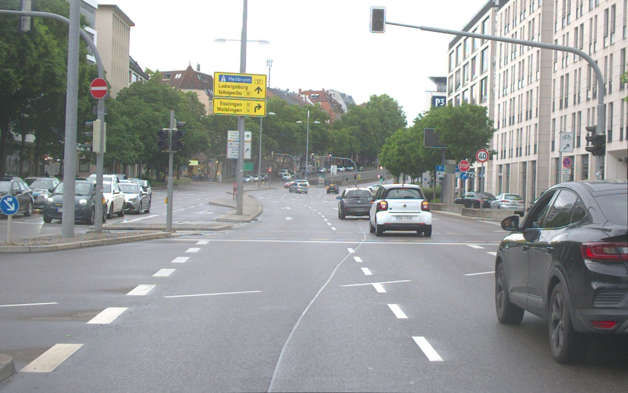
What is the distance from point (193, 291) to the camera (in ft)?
51.5

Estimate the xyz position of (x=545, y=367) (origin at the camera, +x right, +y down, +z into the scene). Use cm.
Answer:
(203, 151, 975)

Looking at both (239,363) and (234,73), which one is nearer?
(239,363)

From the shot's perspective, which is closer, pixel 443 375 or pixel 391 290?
pixel 443 375

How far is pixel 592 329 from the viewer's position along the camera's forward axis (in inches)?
344

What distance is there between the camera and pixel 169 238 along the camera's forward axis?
2828 cm

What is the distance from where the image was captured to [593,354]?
28.6 feet

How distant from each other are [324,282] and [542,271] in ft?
23.0

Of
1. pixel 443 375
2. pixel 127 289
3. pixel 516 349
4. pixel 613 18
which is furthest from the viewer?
pixel 613 18

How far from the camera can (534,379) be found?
29.9 feet

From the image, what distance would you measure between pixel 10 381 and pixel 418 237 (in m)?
22.5

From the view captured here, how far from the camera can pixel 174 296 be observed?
15.1m

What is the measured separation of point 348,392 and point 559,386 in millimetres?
1695

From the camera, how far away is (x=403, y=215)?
31.9 metres

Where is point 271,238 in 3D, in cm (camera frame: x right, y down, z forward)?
(-102, 117, 2862)

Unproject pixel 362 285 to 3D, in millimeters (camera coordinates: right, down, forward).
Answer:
(772, 1415, 17228)

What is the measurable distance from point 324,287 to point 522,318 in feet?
17.5

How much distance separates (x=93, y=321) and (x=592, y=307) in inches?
236

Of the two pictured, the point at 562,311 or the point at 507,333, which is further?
the point at 507,333

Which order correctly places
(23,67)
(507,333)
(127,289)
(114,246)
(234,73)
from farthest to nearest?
(23,67)
(234,73)
(114,246)
(127,289)
(507,333)

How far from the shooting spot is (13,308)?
526 inches

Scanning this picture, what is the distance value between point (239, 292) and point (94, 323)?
3.94m

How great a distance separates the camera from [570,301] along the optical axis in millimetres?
9397
